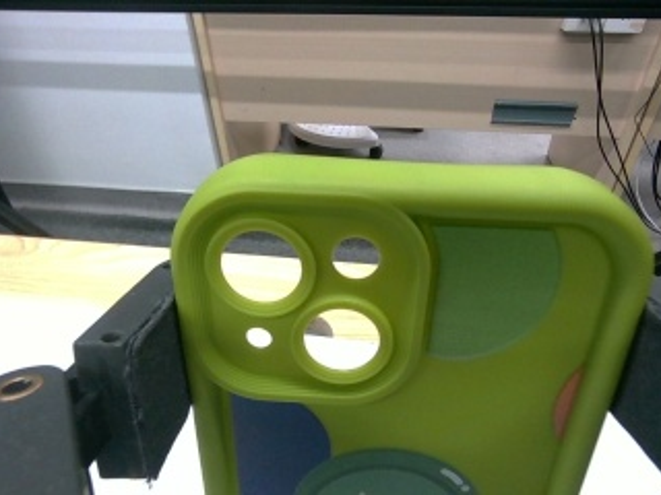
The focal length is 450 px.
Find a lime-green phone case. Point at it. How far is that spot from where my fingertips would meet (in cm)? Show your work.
Where the fingertips would meet: at (383, 273), depth ≈ 11.2 cm
Lime-green phone case: at (502, 293), depth ≈ 6.8 cm
Forward = object depth − fingertip depth = 6.8 − 11.2 = -4.4 cm
Right of the fingertips ≈ 1.5 cm
Down from the fingertips ≈ 0.1 cm
Distance = √(forward² + right² + down²) = √((-4.4)² + 1.5² + 0.1²) = 4.6 cm
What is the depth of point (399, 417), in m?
0.079
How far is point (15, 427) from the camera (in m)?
0.052
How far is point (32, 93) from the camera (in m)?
1.347
